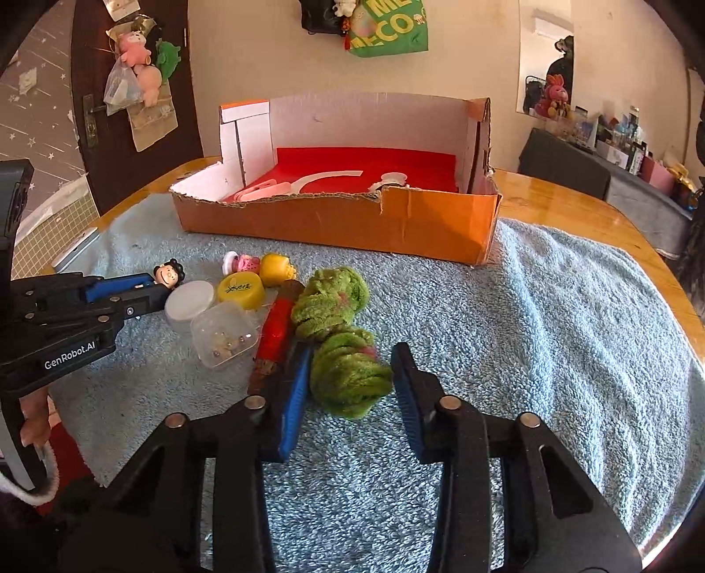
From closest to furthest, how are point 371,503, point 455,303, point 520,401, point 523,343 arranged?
point 371,503 → point 520,401 → point 523,343 → point 455,303

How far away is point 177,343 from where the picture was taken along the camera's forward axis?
5.29 inches

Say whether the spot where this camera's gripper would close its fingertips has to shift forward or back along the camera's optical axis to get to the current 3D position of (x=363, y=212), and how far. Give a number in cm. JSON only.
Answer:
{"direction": "forward", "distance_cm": 3.0}

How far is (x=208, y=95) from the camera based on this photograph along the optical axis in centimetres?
115.6

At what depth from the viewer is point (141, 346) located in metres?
0.131

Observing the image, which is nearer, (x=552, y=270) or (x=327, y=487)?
(x=327, y=487)

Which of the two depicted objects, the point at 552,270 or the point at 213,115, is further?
the point at 213,115

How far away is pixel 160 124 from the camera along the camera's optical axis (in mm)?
1000

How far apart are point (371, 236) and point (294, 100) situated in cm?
27.4

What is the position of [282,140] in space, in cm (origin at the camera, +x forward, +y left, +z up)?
(35.0, 9.9, 20.5)

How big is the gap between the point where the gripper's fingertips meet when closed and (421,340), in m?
0.037

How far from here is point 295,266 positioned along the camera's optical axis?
0.615 feet

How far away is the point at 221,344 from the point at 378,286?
0.321 ft

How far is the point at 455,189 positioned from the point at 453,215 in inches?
6.30

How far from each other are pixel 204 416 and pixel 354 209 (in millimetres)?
139

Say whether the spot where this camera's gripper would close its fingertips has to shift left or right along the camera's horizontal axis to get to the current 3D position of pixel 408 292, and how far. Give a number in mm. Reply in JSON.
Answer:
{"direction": "right", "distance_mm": 34}

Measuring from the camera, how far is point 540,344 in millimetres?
118

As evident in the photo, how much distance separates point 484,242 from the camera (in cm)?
16.2

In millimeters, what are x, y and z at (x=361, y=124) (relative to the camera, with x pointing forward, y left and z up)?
(315, -14, 207)

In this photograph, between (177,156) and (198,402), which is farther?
(177,156)

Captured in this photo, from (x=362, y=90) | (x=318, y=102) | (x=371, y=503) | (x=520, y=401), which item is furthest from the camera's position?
(x=362, y=90)

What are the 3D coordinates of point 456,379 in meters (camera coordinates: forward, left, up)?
(0.115, -0.050, -0.046)

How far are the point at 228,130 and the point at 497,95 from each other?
3.901ft

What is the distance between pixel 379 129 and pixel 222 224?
0.764 ft

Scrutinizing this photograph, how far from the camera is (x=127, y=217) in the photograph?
0.292 m

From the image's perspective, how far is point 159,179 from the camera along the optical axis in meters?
0.459

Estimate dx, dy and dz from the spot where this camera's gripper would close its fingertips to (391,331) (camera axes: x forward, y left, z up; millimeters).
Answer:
(11, -20, 10)
